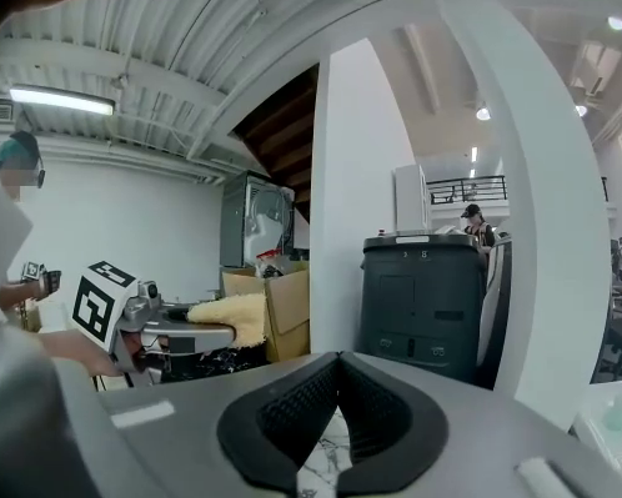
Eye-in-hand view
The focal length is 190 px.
(1) Please tell me the depth of the surface at column 470, row 115 as seen from the camera. Give it in feet. Digits only.
Solution: 10.3
(2) Depth check: is the surface at column 310, row 165 in front of the surface at column 295, row 262 from the camera's point of view?
Solution: nope
(3) Estimate the distance from the camera to the surface at column 485, row 268. Give it in feet. Digits only.
Solution: 2.0
(4) Can you measure the surface at column 295, row 262 to the surface at column 485, row 268? Give it in feet. Digits only.
Solution: 3.7
